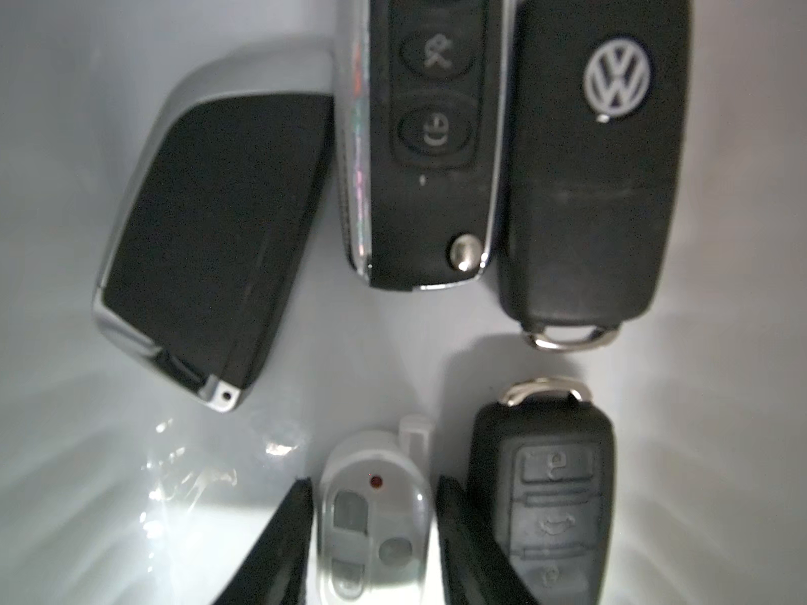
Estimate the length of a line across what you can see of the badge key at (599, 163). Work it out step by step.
True size: about 3.3 cm
Endpoints: (508, 157), (679, 169)
Apparent size = sqrt((679 - 508)^2 + (169 - 157)^2) = 171 px
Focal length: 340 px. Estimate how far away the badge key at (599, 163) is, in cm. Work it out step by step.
Depth = focal length * true size / apparent size = 340 * 3.3 / 171 = 6.6 cm
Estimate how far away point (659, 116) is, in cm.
6.3
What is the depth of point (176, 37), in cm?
7.8
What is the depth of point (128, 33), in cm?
7.7
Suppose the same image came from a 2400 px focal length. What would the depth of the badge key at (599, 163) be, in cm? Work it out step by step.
Depth = focal length * true size / apparent size = 2400 * 3.3 / 171 = 46.3 cm
